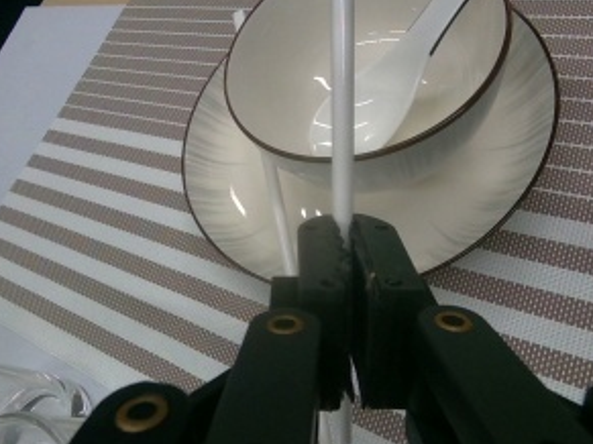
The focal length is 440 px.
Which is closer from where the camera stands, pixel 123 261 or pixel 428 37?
pixel 428 37

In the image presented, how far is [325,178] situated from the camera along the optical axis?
0.555ft

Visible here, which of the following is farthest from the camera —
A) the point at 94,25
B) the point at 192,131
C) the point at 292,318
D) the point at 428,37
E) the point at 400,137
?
the point at 94,25

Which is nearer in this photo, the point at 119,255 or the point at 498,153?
the point at 498,153

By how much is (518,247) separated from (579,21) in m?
0.130

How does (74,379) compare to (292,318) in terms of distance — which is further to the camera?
(74,379)

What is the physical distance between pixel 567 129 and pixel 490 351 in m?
0.186

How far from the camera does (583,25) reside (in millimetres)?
224

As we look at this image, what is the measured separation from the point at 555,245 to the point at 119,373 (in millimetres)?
225

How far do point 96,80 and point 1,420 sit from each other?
0.278 meters

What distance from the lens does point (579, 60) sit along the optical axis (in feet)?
0.713

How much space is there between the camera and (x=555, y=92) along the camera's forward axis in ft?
0.591

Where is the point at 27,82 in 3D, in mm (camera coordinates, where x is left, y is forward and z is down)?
(235, 388, -122)

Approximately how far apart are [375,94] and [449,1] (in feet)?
0.160

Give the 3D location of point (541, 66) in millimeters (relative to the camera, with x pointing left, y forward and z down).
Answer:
(-106, 190, -68)

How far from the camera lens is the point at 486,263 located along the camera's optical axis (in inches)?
7.69

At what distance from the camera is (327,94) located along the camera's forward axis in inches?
8.78

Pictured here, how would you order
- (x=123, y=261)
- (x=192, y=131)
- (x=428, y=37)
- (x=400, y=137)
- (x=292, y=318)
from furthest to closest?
1. (x=123, y=261)
2. (x=192, y=131)
3. (x=400, y=137)
4. (x=428, y=37)
5. (x=292, y=318)

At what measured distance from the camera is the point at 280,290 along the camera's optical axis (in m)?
0.086

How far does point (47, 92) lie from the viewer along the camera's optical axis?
0.370 metres

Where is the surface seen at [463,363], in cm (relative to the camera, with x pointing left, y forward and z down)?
(-2.3, 6.0, 1.9)

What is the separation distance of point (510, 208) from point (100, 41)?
352 mm

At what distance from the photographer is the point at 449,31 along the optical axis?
187mm
